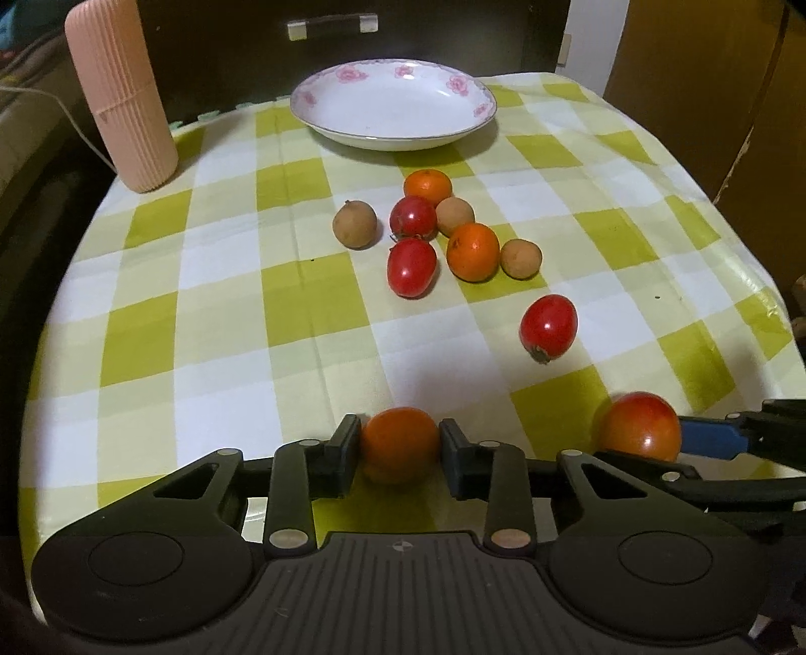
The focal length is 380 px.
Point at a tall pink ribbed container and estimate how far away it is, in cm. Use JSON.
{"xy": [132, 110], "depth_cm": 19.3}
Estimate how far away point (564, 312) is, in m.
0.183
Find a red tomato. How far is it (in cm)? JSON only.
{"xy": [549, 321], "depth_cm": 18.1}
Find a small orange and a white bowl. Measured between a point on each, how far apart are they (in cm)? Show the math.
Small orange: pixel (474, 249), depth: about 20.4 cm
White bowl: pixel (373, 103), depth: about 32.2 cm
Gap in the image plane: about 19.8 cm
Depth gap = 32.2 - 20.4 = 11.8 cm
Total distance = sqrt(gap in the image plane^2 + depth gap^2) = sqrt(19.8^2 + 11.8^2) = 23.0 cm
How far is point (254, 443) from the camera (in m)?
0.165
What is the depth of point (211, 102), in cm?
32.2
